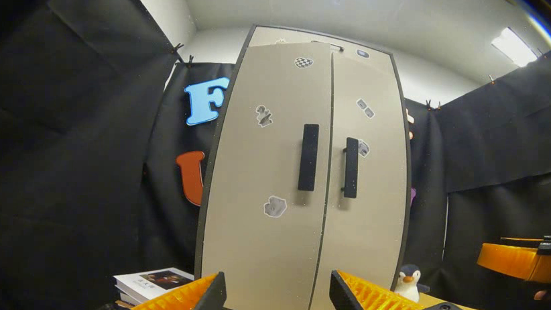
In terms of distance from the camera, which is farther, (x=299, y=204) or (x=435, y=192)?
(x=435, y=192)

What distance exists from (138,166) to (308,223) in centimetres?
81.9

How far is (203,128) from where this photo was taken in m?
1.012

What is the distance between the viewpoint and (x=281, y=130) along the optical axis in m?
0.440

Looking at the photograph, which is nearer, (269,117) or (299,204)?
(299,204)

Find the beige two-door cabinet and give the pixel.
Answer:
(301, 190)

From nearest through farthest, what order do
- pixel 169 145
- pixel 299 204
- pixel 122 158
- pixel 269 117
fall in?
pixel 299 204, pixel 269 117, pixel 122 158, pixel 169 145

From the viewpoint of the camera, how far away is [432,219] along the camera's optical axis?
0.929 metres

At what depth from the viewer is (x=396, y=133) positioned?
48.5cm

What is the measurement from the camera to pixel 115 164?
68.6 cm

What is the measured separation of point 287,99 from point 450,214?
3.993ft

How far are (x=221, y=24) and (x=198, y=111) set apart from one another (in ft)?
4.753

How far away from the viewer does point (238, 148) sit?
44.5 cm

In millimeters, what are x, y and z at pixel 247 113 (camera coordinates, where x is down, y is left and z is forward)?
(-107, 62, 468)

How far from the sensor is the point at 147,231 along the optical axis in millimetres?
817

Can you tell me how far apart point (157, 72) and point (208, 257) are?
1023 mm

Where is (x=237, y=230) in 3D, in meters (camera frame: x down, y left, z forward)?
(0.167, 0.076, 0.393)

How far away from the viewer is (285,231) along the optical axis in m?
0.379
